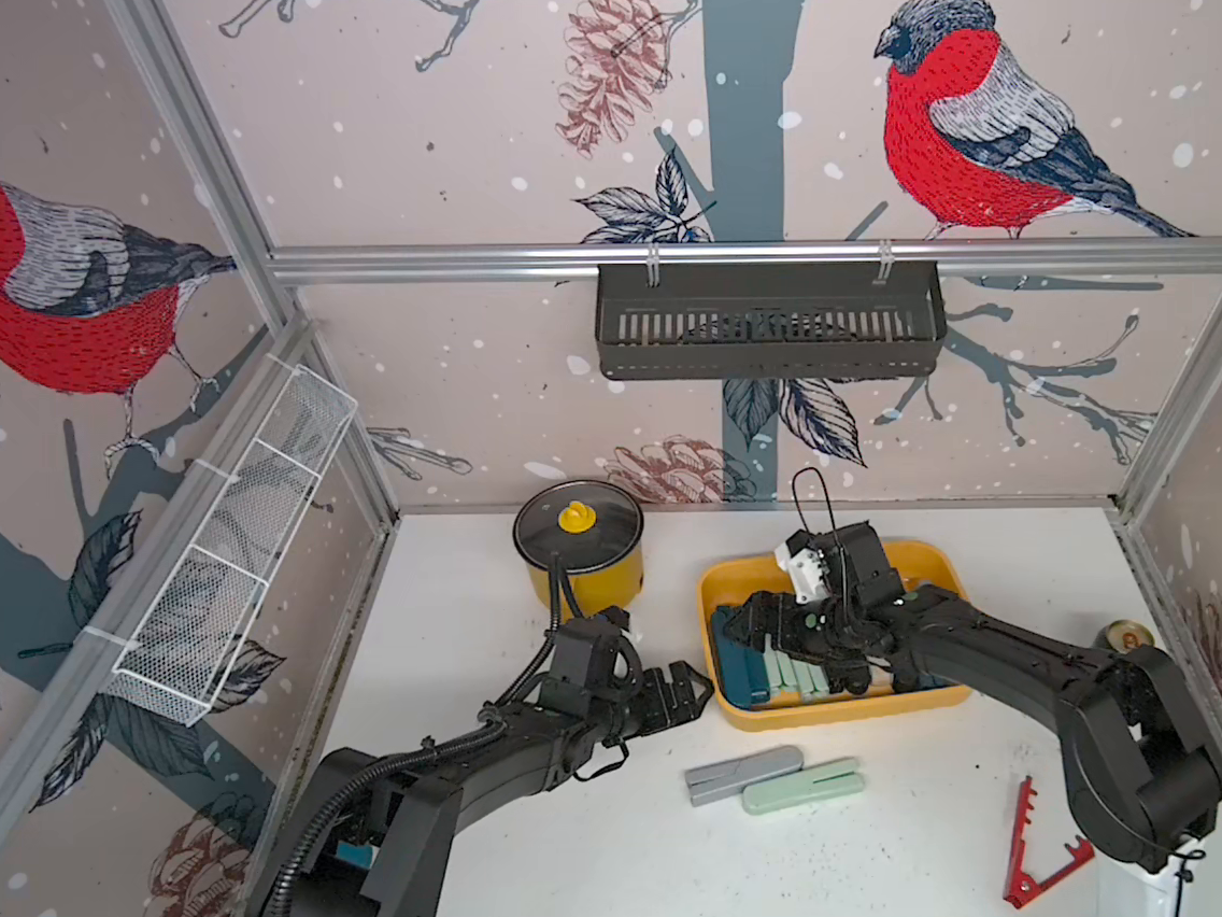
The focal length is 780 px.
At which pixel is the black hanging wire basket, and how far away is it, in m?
(706, 321), 1.082 m
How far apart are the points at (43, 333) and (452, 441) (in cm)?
54.4
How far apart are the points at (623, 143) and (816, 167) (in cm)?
22.2
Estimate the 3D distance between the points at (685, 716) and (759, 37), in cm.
71.0
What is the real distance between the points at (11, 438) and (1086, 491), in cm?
133.1
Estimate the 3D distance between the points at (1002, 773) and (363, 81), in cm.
105.1
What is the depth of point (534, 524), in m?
1.064
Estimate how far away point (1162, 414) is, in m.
1.146
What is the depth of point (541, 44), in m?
0.804
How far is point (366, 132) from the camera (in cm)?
85.8
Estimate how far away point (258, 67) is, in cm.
80.1
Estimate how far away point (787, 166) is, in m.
0.897
